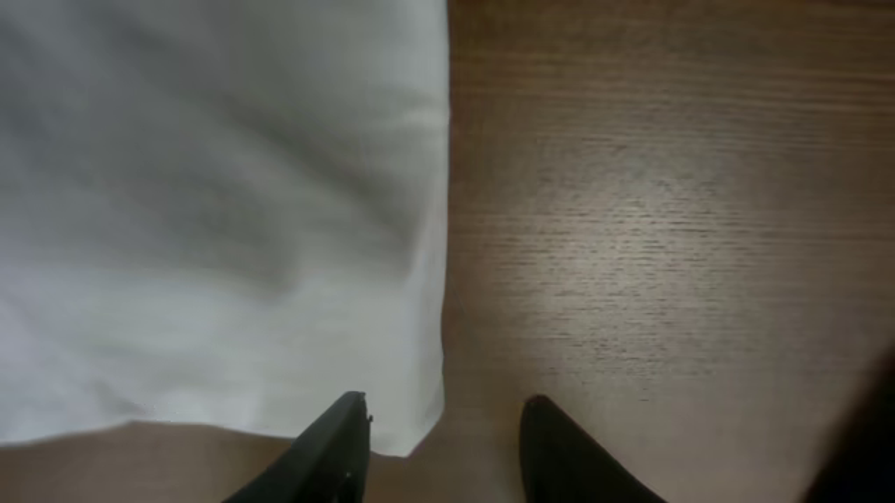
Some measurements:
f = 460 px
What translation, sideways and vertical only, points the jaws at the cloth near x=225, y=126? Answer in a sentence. The offset is 6.0 centimetres to the left and 5.0 centimetres up.
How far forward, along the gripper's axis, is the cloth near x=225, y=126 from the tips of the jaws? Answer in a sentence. I'd say 5.6 centimetres.
